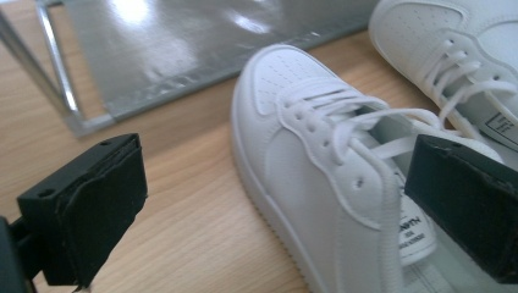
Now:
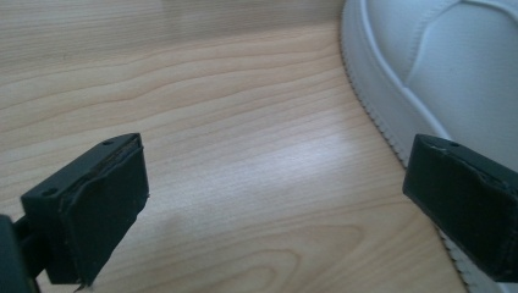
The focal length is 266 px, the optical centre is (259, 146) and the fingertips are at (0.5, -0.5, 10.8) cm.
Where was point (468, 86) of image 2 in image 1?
[298, 197]
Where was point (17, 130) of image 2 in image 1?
out of view
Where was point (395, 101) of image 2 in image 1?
[266, 204]
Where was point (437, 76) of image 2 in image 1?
[281, 188]
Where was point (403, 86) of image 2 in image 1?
[266, 193]
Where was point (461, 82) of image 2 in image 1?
[294, 194]
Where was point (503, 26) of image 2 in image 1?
[303, 151]
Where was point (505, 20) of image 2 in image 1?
[302, 146]
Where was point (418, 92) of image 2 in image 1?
[275, 199]
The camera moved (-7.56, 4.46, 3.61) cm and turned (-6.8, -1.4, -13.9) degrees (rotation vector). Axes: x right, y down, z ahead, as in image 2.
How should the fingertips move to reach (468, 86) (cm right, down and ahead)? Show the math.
Match in image 1: (298, 197)
Lens distortion: small
With the camera's turn undone = (298, 197) rotated by (6.8, 1.4, 13.9) degrees = (294, 174)
Parallax in x = 294 - 468 = -174 px
Pixels from centre = 294 - 259 = 35 px
Depth = (focal length · move right - pixels from centre · move ahead) / parallax = (266 · (-7.56) - 35 · 3.61) / (-174) = (-2010.96 - 126.35) / (-174) = -2137.31 / (-174) = 12.3 cm
Right of the camera = (x - centre x) · depth / focal length = (468 - 259) · 12.3 / 266 = 9.7 cm
Down from the camera = (y - centre y) · depth / focal length = (86 - 146) · 12.3 / 266 = -2.8 cm
Offset = (right, down, depth) - fingertips = (9.7, -2.8, 12.3) - (0.5, -0.5, 10.8) = (9.2, -2.3, 1.5) cm
Is that point where the fingertips would close? no
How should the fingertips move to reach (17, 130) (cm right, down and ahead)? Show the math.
Match in image 1: out of view, so can't triangulate
Estimated depth ≈ 13.4 cm
Right of the camera = (x - centre x) · depth / focal length = (17 - 259) · 13.4 / 266 = -12.2 cm
Down from the camera = (y - centre y) · depth / focal length = (130 - 146) · 13.4 / 266 = -0.8 cm
Offset = (right, down, depth) - fingertips = (-12.2, -0.8, 13.4) - (0.5, -0.5, 10.8) = (-12.7, -0.3, 2.6) cm
Is that point where the fingertips would close? no
